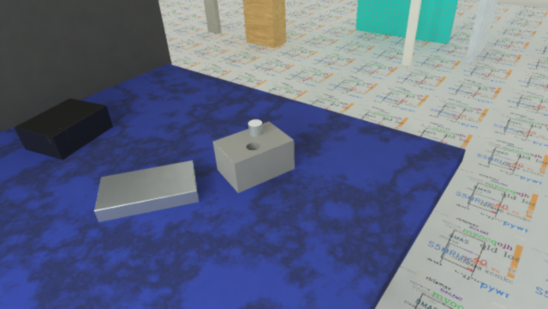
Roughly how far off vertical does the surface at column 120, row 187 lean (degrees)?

approximately 90°

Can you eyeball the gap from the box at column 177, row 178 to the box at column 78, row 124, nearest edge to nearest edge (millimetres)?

approximately 153 mm

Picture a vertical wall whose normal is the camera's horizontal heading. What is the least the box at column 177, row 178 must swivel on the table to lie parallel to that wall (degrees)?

approximately 14°

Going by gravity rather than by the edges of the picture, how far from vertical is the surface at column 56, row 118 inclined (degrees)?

approximately 90°

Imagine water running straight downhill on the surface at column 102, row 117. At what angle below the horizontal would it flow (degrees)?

approximately 90°

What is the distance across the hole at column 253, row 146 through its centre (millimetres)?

approximately 24 mm

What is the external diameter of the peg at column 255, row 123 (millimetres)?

approximately 24 mm

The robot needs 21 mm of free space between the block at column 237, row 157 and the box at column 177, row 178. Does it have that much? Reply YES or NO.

YES

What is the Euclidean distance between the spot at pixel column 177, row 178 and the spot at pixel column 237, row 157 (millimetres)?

approximately 112 mm

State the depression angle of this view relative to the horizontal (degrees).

approximately 34°

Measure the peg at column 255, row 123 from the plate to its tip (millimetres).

approximately 21 mm

